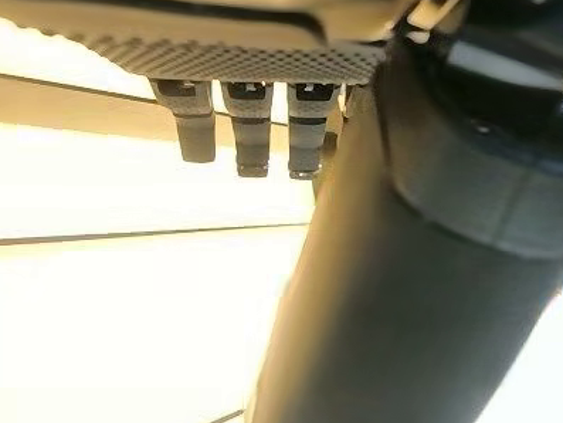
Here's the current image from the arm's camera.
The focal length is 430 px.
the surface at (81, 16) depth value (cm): 6.0
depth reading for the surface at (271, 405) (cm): 7.8
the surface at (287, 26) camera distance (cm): 6.0
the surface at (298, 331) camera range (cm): 7.0
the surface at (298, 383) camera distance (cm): 7.1
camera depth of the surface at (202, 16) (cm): 5.8
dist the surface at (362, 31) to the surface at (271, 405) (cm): 6.3
